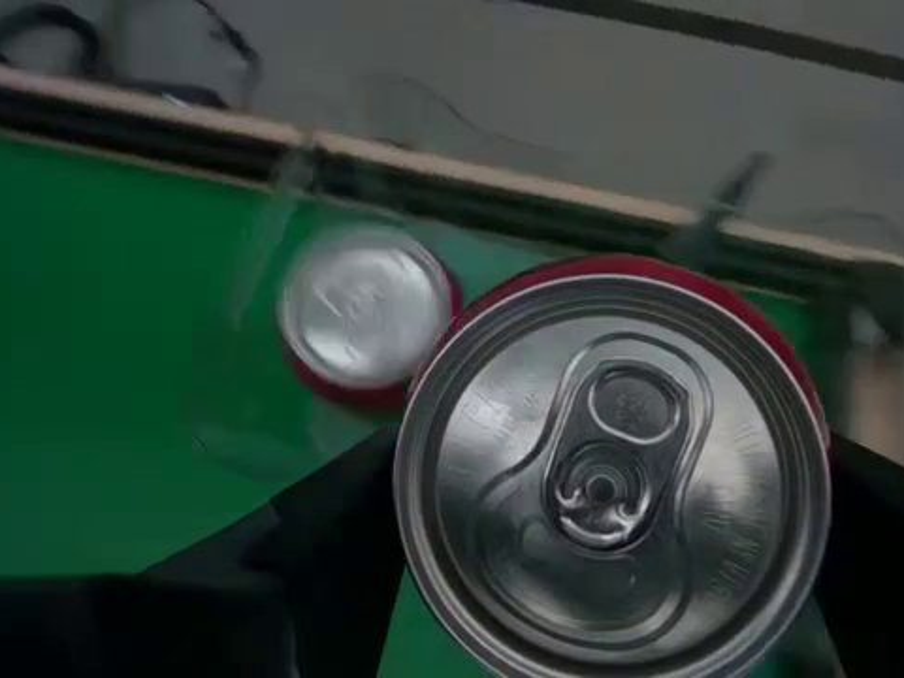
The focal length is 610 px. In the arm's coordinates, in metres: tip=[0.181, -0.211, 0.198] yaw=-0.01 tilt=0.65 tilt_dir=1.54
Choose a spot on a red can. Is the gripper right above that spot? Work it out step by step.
Red can: at (609, 469)
Spot straight below the gripper: (586, 446)
Error right in the image ≈ 0.000 m
Error up in the image ≈ -0.007 m
Image right, in the arm's axes = (cos(yaw), sin(yaw)) = (cos(-0.01), sin(-0.01)) = (1.000, -0.010)
Image up, in the arm's axes = (-sin(yaw), cos(yaw)) = (0.010, 1.000)
Move = error right * image right + error up * image up = 0.000 * (1.000, -0.010) + (-0.007) * (0.010, 1.000) = (0.000, -0.007) m
New position = tip + move = (0.181, -0.211) + (0.000, -0.007) = (0.181, -0.218) m
Length of the move = sqrt(0.000^2 + (-0.007)^2) = 0.007 m
Lined up (within 0.02 m)? 0.007 < 0.02, so yes
